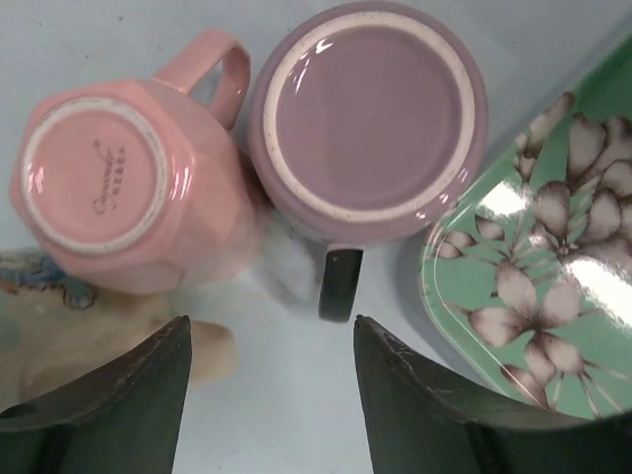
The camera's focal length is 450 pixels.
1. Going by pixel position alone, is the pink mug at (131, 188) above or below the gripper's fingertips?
In the picture, the pink mug at (131, 188) is above the gripper's fingertips.
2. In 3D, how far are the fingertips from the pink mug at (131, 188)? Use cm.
Looks like 6.3 centimeters.
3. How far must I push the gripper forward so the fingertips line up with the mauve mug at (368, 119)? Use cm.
5.6 centimeters more.
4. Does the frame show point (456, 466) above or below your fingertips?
Point (456, 466) appears below the fingertips in the frame.
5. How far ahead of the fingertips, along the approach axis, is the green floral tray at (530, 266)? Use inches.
About 2.5 inches.
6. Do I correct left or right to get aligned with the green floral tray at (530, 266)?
Confirmed: right.
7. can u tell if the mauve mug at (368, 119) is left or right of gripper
From what I can see, right.
